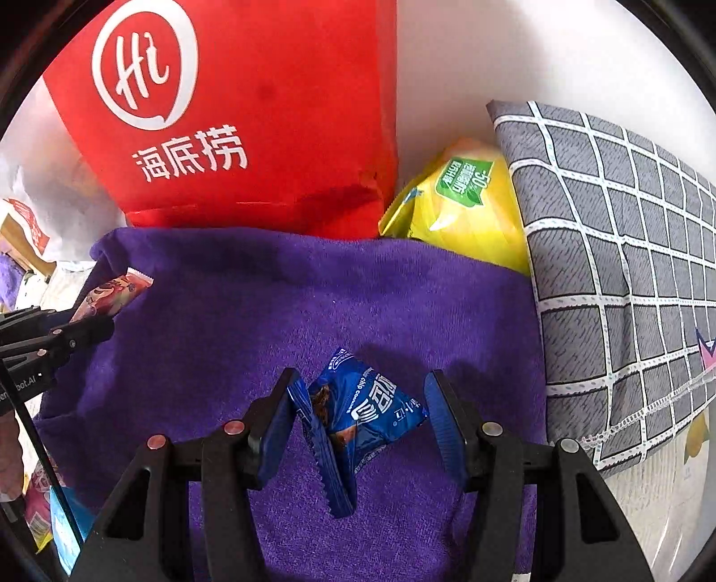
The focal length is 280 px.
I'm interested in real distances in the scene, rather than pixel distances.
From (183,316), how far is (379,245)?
139 millimetres

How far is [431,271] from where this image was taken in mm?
139

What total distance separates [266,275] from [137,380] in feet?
0.409

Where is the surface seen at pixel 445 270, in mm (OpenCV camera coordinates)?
(42, -18, 137)

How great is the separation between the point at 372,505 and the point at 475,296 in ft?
0.384

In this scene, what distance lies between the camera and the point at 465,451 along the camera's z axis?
0.216 ft

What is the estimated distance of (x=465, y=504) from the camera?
3.89 inches

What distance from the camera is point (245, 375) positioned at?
0.143 m

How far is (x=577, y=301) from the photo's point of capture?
10.7 centimetres

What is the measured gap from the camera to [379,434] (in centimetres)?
9.8

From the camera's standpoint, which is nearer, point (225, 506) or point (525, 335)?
point (225, 506)

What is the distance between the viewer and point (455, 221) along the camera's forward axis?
14.1cm

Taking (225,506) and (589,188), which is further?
(589,188)

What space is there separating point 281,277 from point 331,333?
0.046 meters

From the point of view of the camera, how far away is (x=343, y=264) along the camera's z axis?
0.147 metres

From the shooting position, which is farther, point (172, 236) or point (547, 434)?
point (172, 236)

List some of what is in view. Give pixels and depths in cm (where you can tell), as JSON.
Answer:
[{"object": "grey checked cushion", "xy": [627, 269]}, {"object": "blue cookie packet", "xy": [367, 412], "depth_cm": 10.0}, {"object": "yellow snack bag", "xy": [466, 206], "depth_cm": 14.0}, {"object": "purple towel", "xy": [224, 314], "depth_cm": 15.9}]

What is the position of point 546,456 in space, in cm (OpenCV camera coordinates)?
(5.6, 4.7, 6.1)
